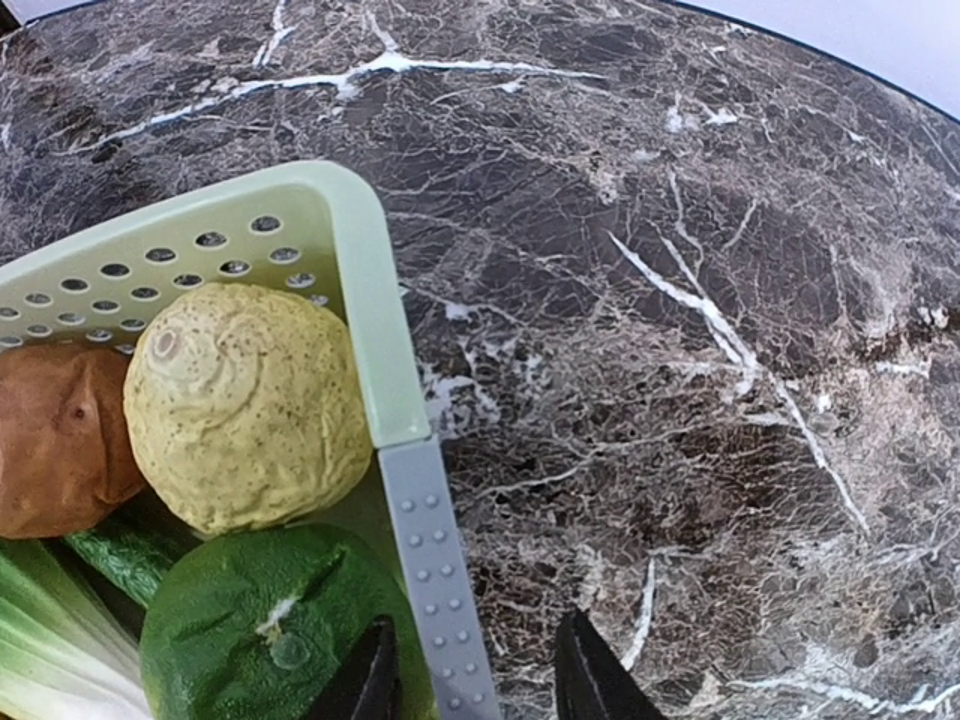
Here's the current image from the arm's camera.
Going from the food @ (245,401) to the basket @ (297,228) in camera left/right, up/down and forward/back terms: 0.1 inches right, 1.6 inches up and 0.8 inches forward.
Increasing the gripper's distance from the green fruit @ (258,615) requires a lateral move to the right.
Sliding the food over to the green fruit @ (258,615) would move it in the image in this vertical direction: down.
